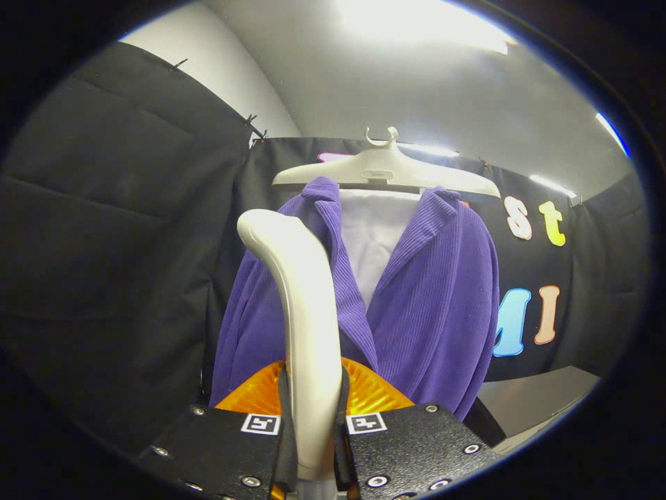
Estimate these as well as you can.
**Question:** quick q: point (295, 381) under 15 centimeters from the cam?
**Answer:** yep

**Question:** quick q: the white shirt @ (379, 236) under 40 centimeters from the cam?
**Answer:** yep

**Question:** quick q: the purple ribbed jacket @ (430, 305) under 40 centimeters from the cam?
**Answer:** yep

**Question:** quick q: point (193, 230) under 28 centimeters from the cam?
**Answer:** nope

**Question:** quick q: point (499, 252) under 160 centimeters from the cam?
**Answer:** yep

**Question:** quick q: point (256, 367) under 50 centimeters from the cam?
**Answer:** yep

